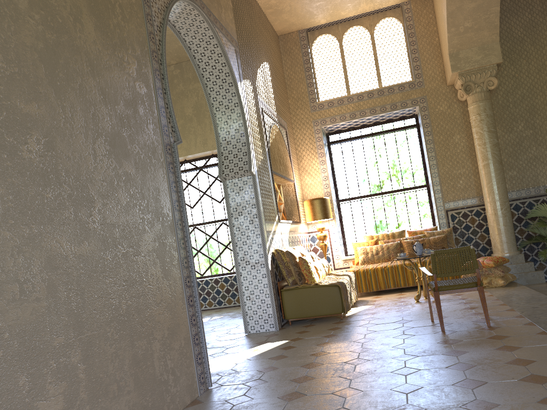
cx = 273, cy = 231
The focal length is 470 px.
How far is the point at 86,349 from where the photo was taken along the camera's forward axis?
3.83 metres

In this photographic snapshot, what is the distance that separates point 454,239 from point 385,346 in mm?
7452

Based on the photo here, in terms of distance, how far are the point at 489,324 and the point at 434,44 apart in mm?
9236

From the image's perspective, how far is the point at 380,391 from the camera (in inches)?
189

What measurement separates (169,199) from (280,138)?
7.04 m

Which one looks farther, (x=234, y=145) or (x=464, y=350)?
(x=234, y=145)

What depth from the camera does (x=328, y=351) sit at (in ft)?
22.7

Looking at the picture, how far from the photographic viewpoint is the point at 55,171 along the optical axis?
3.81 m

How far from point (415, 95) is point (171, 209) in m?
9.96

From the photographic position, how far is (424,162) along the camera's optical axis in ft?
46.6

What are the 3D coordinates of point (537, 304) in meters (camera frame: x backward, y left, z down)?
(-8.03, -4.48, 1.23)

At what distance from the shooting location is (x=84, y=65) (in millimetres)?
4417

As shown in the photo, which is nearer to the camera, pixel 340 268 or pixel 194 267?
pixel 194 267

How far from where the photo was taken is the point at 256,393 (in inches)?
211

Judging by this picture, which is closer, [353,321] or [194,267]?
[194,267]

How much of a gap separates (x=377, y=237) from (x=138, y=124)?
939cm

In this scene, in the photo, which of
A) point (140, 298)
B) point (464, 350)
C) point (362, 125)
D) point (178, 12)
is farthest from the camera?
point (362, 125)

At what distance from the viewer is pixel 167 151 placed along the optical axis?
5807 millimetres

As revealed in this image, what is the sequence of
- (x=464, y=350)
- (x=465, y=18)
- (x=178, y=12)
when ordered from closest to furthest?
(x=464, y=350), (x=178, y=12), (x=465, y=18)

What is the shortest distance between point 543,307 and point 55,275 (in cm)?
731

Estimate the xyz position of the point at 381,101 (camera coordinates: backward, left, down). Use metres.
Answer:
(-13.61, -3.11, -3.75)

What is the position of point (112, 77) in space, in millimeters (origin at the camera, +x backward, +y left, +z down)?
(-4872, 1653, -1584)

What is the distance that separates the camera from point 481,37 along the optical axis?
11.8 meters
